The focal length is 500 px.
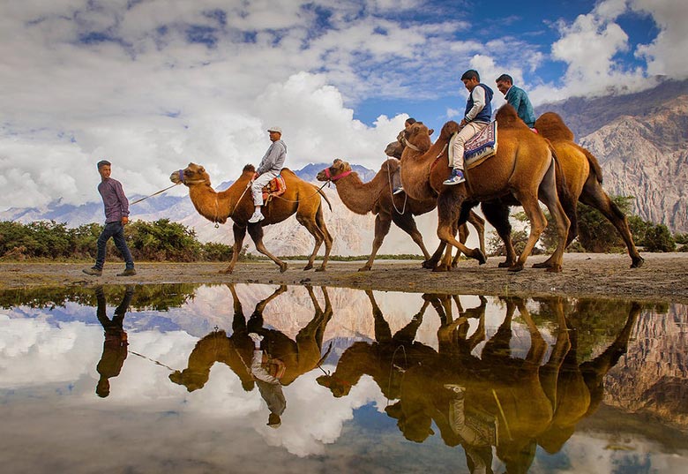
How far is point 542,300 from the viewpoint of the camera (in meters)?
5.34

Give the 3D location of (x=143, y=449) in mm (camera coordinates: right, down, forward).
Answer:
(-654, 692, 1618)

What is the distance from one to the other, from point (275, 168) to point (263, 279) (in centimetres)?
266

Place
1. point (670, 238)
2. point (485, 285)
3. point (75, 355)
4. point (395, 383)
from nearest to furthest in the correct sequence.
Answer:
point (395, 383), point (75, 355), point (485, 285), point (670, 238)

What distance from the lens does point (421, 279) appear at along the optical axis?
7.43 meters

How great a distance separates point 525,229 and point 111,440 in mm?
18216

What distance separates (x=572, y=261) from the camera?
9.88 meters

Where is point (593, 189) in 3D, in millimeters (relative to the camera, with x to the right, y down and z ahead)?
(3870, -740, 7715)

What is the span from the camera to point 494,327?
3.77 metres

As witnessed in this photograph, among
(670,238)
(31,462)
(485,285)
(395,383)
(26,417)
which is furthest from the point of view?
(670,238)

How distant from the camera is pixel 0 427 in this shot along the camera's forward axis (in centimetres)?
181

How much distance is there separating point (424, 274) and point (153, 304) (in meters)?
4.19

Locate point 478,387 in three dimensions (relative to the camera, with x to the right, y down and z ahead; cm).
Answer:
(59, 66, 219)

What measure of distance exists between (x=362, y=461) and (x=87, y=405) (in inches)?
48.8

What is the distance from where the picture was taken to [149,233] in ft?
58.0

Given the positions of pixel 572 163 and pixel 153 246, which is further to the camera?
pixel 153 246

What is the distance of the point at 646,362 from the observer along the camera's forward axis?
2.70 meters

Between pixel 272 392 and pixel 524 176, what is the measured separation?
5579 millimetres

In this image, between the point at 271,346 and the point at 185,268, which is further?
the point at 185,268

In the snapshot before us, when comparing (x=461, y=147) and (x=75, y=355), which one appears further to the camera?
(x=461, y=147)

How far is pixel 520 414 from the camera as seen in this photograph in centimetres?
184

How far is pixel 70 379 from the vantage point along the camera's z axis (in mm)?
2484

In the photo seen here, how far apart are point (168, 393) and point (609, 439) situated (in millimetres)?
1789
